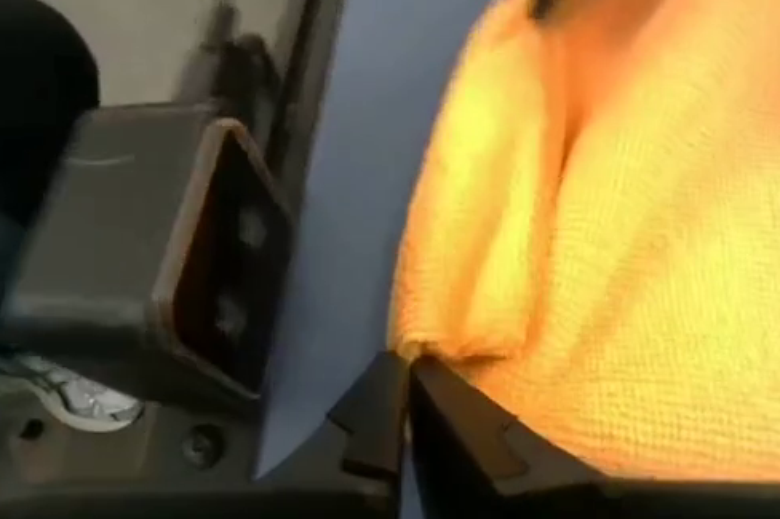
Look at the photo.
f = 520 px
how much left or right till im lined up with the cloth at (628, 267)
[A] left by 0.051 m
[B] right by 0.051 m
[B] right by 0.051 m
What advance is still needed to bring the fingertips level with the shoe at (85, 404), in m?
0.007 m
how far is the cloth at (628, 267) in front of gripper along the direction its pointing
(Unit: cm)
1.3 cm
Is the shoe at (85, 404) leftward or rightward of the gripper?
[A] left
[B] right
[A] left
